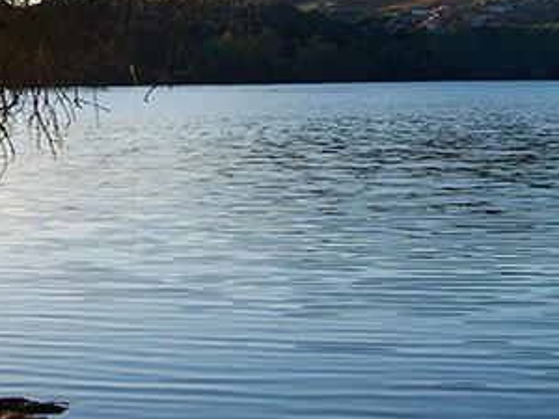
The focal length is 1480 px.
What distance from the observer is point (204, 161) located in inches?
2876

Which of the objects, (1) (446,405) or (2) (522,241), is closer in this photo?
(1) (446,405)

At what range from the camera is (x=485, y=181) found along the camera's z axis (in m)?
57.6

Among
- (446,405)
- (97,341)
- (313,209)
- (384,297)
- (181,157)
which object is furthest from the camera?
(181,157)

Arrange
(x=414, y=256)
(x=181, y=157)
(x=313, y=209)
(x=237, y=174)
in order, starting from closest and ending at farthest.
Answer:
(x=414, y=256) → (x=313, y=209) → (x=237, y=174) → (x=181, y=157)

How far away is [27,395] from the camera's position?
2102 centimetres

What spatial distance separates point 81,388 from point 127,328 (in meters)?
4.98

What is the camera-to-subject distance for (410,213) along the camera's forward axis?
46.1 m

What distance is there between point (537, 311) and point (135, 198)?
2827 cm

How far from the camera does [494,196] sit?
51.1m

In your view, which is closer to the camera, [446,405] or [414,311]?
[446,405]

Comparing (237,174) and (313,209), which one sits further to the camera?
(237,174)

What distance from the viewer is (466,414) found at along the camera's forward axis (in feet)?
62.8

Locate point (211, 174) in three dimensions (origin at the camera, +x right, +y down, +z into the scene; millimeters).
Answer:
(-2925, -1535, 64457)

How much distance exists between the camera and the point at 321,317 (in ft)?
90.0

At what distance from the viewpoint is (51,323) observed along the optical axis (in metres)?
27.2

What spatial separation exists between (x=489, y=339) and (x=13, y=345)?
7.90 metres

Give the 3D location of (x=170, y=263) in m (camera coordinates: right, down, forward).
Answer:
(-2.59, 1.28, 35.75)

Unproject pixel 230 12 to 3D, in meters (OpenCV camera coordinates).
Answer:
(-0.39, -1.57, 11.77)

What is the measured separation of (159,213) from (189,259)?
1186 cm

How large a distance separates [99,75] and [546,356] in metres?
12.1

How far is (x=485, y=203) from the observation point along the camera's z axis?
159 feet

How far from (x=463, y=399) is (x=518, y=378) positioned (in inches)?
62.8
